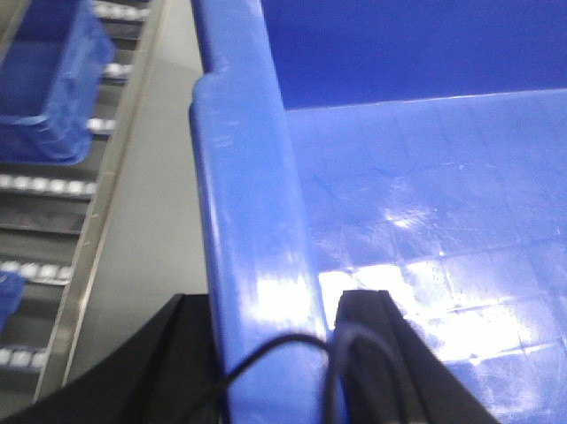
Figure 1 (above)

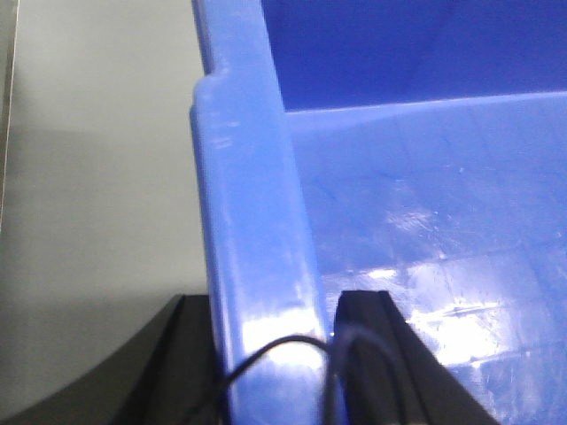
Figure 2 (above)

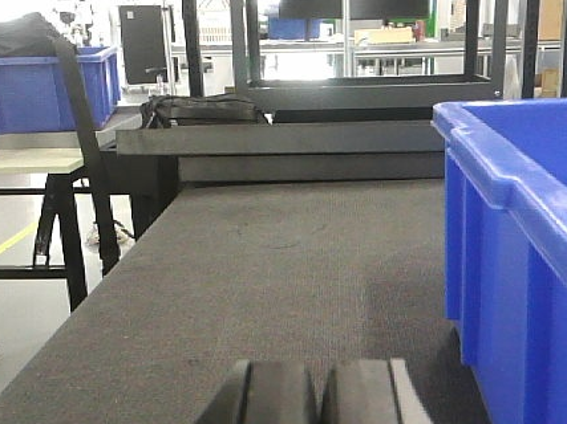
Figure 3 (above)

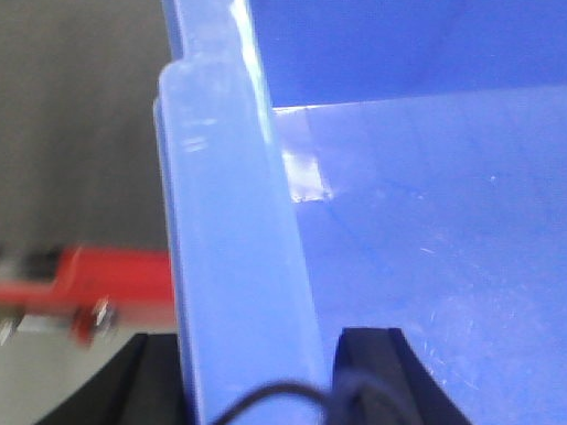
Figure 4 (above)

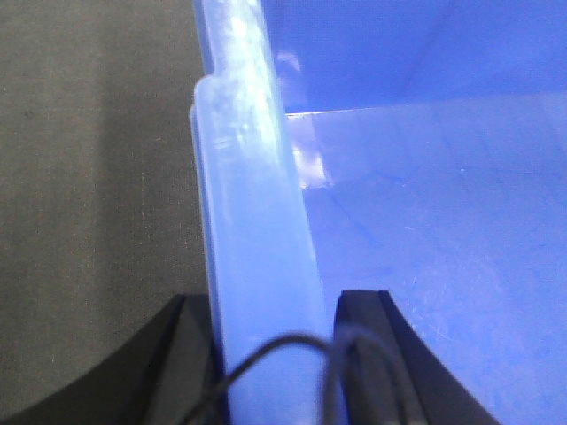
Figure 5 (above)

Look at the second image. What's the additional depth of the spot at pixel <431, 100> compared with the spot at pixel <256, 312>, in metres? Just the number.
0.234
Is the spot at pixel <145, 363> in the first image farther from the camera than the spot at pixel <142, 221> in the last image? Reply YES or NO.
NO.
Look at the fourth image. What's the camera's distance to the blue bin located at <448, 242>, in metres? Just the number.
0.301
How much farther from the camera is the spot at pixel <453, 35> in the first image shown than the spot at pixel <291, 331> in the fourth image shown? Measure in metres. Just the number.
0.175
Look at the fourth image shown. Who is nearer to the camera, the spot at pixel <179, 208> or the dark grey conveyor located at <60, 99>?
spot at pixel <179, 208>
